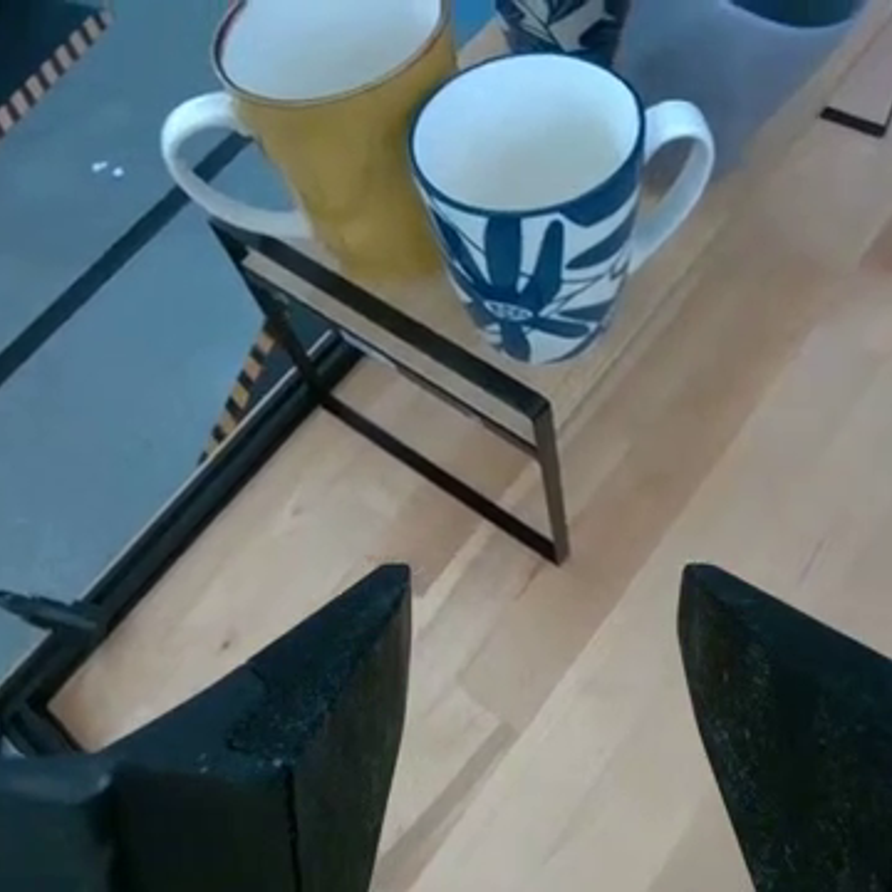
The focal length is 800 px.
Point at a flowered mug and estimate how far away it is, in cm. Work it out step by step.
Position in the image: (536, 135)
Edges: (459, 292), (617, 77)
Apparent span = sqrt((617 - 459)^2 + (292 - 77)^2) = 267 px
Real span: about 9.7 cm
Distance from the camera = focal length * real span / apparent span = 800 * 9.7 / 267 = 29.1 cm
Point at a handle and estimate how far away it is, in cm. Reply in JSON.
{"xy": [204, 112], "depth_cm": 32.7}
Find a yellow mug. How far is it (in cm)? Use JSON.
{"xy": [330, 65], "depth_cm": 31.5}
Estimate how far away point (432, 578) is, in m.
0.487
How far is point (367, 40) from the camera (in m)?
0.318
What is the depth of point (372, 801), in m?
0.084
